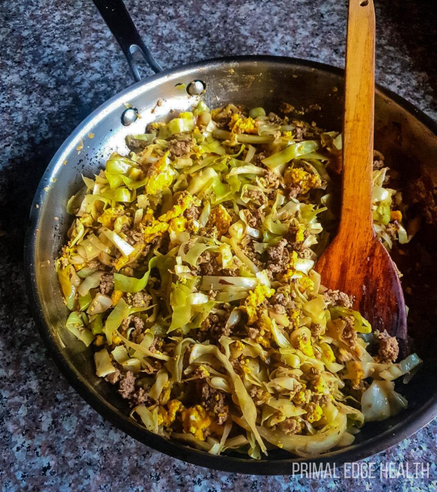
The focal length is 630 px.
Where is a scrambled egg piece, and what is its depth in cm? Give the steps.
Pixel: (167, 218)
Endpoints: (144, 234), (198, 199)
Apparent size = sqrt((198 - 144)^2 + (234 - 199)^2) = 64 px
Actual size: about 4.2 cm
Distance = focal length * actual size / apparent size = 630 * 4.2 / 64 = 41.3 cm
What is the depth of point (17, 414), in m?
0.392
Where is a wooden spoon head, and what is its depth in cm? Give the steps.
Pixel: (367, 281)
Endpoints: (333, 240), (406, 337)
Apparent size = sqrt((406 - 333)^2 + (337 - 240)^2) = 121 px
Actual size: about 7.8 cm
Distance = focal length * actual size / apparent size = 630 * 7.8 / 121 = 40.6 cm
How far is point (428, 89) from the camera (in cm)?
49.8
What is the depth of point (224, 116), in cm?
46.2
